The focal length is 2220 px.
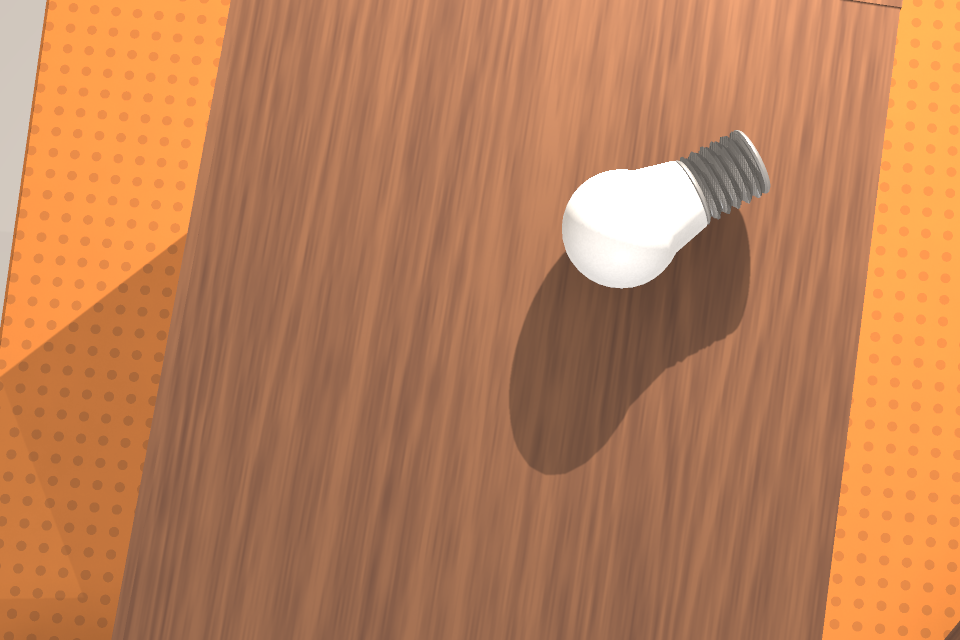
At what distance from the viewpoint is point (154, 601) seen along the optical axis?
0.774 m

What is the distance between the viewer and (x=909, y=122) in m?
1.132

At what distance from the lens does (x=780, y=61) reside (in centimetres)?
81.3

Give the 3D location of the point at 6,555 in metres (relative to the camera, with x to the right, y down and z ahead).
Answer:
(-0.232, 0.116, 1.089)

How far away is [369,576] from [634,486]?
9.8cm

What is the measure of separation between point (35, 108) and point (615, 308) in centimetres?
45.0

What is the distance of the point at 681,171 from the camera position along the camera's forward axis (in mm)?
771

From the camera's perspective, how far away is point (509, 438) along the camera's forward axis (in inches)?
30.92

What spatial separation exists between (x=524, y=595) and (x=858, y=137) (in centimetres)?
20.6

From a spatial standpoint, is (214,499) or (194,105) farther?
(194,105)

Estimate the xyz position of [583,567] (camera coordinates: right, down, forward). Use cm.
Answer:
(3.6, 8.7, 77.6)

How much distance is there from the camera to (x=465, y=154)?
0.806m

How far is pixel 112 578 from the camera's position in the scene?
1.087 m

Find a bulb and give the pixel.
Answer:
(657, 210)

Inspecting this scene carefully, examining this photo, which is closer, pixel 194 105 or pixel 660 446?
pixel 660 446

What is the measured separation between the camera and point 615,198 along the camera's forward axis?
0.761 m

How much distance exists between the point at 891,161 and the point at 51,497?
45.4 centimetres

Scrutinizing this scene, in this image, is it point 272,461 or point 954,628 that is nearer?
point 272,461
